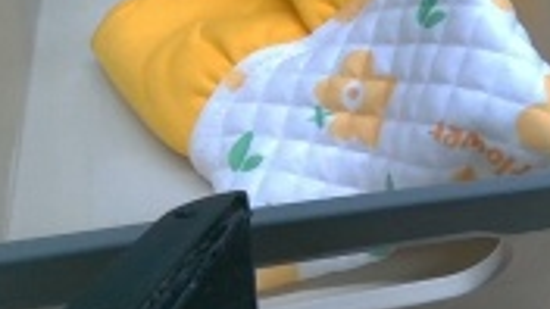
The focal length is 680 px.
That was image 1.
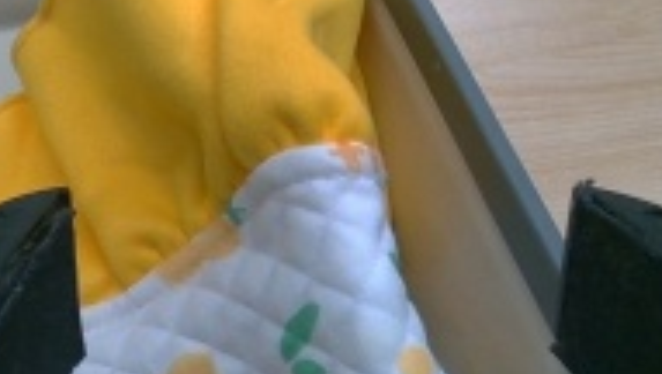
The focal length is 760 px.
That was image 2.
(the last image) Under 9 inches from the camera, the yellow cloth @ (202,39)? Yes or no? Yes.
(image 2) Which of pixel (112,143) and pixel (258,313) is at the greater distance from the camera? Pixel (112,143).
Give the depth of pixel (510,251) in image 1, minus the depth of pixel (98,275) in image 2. -1.2 inches.
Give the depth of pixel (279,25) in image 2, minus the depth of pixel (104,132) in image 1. -5.0 inches.
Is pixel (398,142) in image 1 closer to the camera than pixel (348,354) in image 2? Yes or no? No.
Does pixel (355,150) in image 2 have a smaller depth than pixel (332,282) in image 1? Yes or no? Yes.
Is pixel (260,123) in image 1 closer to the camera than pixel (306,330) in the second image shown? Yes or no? No.
